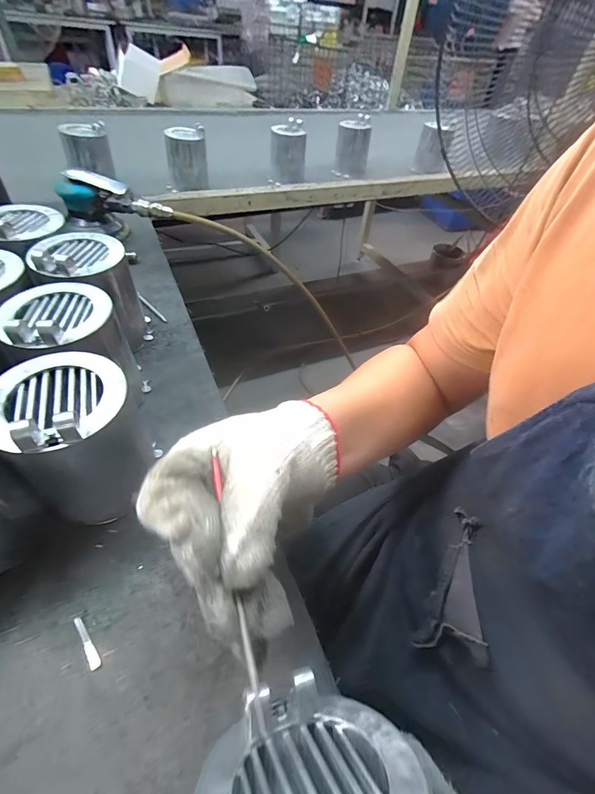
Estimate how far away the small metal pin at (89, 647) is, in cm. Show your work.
Opposite edges: (79, 616), (97, 670)
Real size: about 3.8 cm
Size in pixels = sqrt((97 - 79)^2 + (670 - 616)^2) = 57 px
Focal length: about 350 px
Distance from the camera = focal length * real size / size in pixels = 350 * 3.8 / 57 = 23.3 cm
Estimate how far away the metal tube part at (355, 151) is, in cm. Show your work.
Opposite edges: (358, 117), (351, 178)
Real size: about 16.5 cm
Size in pixels = sqrt((358 - 351)^2 + (178 - 117)^2) = 61 px
Distance from the camera = focal length * real size / size in pixels = 350 * 16.5 / 61 = 94.7 cm
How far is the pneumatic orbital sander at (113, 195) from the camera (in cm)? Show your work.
Opposite edges: (56, 183), (173, 217)
Real size: about 19.4 cm
Size in pixels = sqrt((173 - 56)^2 + (217 - 183)^2) = 122 px
Distance from the camera = focal length * real size / size in pixels = 350 * 19.4 / 122 = 55.7 cm
